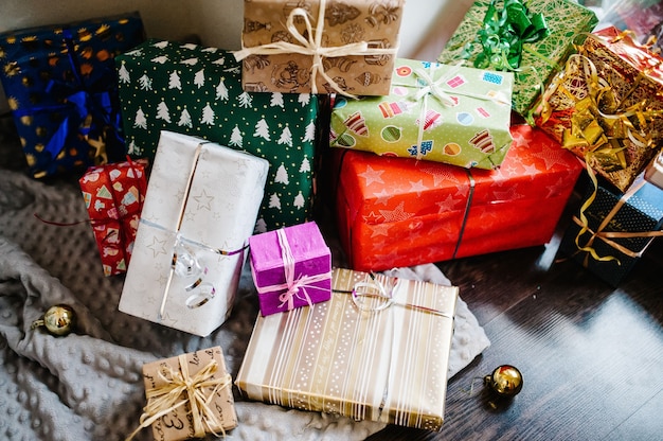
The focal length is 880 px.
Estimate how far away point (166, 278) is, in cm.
125.6
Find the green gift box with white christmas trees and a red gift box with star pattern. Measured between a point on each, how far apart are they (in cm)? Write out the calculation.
Green gift box with white christmas trees: at (221, 118), depth ≈ 129.8 cm
Red gift box with star pattern: at (451, 203), depth ≈ 131.9 cm
Offset in the image plane ≈ 36.2 cm
Depth offset = 131.9 - 129.8 = 2.1 cm
Distance = sqrt(offset in the image plane^2 + depth offset^2) = sqrt(36.2^2 + 2.1^2) = 36.3 cm
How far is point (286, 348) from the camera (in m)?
1.240
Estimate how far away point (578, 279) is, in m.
1.414
